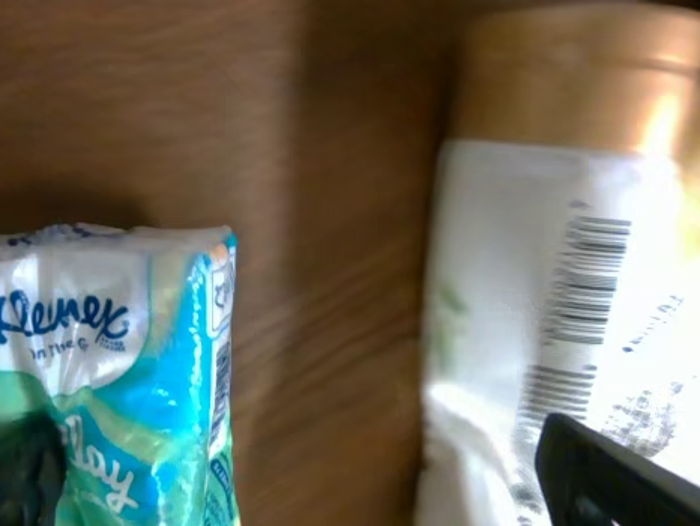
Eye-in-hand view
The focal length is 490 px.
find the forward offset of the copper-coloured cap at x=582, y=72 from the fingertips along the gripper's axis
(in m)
0.039 meters from the fingertips.

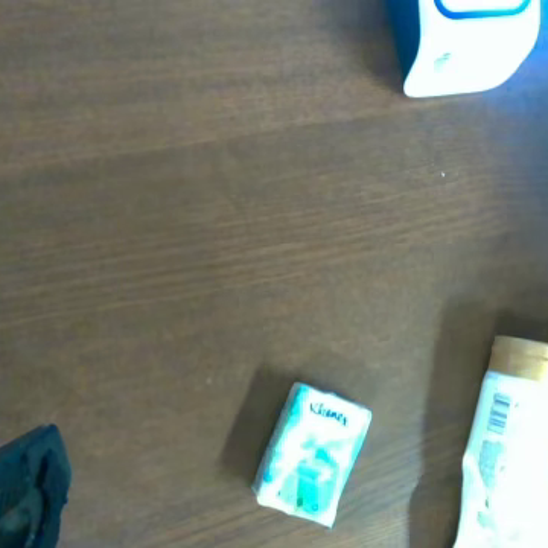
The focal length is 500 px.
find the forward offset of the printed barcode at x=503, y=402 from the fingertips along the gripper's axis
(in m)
0.191 meters from the fingertips.

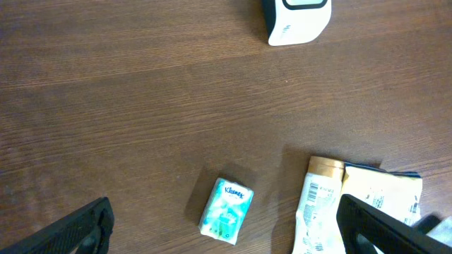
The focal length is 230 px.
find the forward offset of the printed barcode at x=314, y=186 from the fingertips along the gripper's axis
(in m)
0.191 meters from the fingertips.

